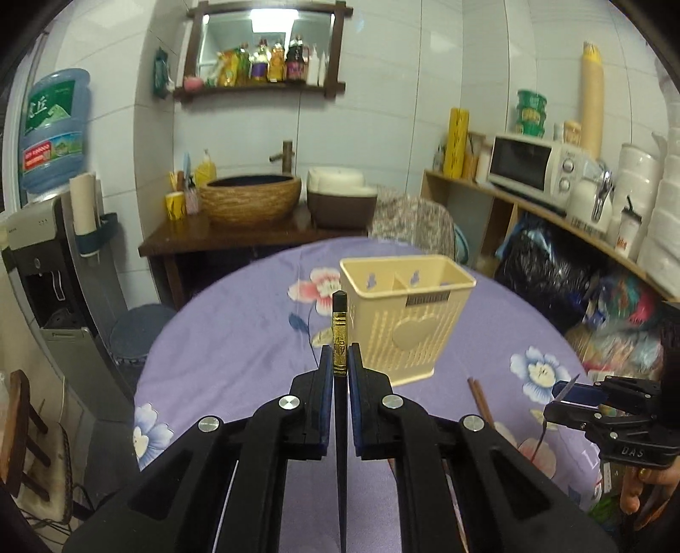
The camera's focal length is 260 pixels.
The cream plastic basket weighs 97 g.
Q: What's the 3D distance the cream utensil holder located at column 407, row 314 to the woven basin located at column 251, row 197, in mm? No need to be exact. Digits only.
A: 664
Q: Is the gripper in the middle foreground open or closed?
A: Closed on a dark stick
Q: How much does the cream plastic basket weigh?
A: 97 g
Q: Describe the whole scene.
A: A table covered with a purple floral cloth stands in a white-tiled room, with a cream plastic basket and some thin sticks on it. A black gripper in the foreground holds a dark stick with a gold-patterned end, and part of another black gripper shows at the right. Around the table are a water dispenser, a woven basin under a mirror, and a shelf with a microwave and containers.
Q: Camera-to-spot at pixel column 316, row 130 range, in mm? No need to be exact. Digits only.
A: 1052
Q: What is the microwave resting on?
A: A wooden shelf
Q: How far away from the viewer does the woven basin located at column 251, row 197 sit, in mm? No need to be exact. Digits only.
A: 737
